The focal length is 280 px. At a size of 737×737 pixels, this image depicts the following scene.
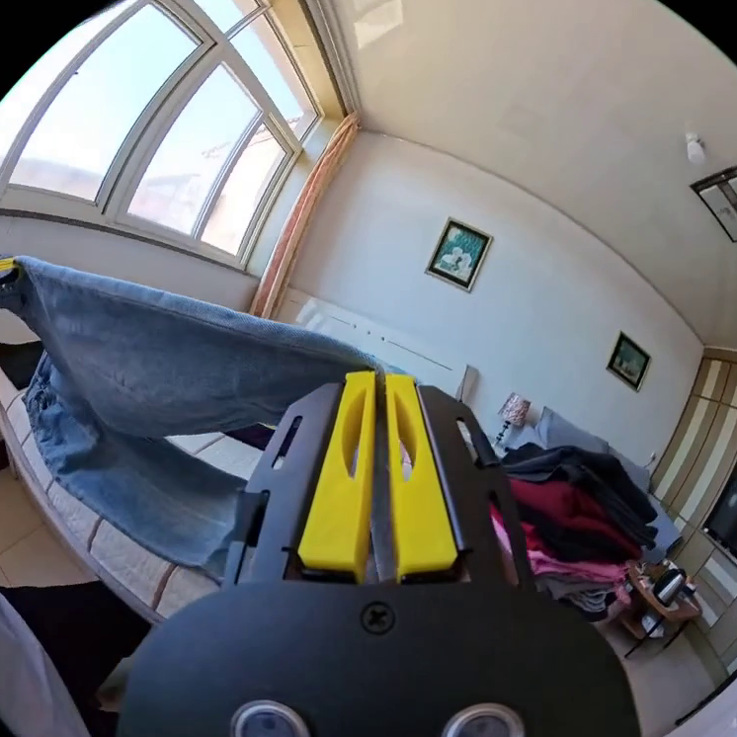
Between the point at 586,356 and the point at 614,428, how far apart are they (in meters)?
0.99

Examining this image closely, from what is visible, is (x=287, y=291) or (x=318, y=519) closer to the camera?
(x=318, y=519)

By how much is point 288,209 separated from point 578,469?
2.87m

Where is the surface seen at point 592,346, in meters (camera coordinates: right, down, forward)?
(2.412, -0.335, 2.420)

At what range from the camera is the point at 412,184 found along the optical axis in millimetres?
2508

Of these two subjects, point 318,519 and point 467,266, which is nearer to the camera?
point 318,519

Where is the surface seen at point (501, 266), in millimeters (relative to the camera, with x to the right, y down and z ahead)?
(1294, -1055, 2496)

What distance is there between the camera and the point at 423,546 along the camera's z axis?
5.6cm

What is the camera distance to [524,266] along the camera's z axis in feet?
8.09

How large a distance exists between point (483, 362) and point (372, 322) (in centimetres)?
114.0

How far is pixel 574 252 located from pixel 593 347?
1.05 meters

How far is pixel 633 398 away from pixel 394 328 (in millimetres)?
3021

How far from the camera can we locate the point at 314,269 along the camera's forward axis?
8.741ft

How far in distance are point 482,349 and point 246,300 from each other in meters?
2.25

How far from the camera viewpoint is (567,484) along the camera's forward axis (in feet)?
1.18

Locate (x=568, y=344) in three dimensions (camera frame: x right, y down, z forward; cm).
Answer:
(208.1, -32.6, 245.4)

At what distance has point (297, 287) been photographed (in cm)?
269.8

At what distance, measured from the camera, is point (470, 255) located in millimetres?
2533

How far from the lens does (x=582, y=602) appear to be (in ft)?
0.95

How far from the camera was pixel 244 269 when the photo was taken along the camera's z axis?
7.827ft

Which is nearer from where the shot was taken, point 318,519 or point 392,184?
point 318,519
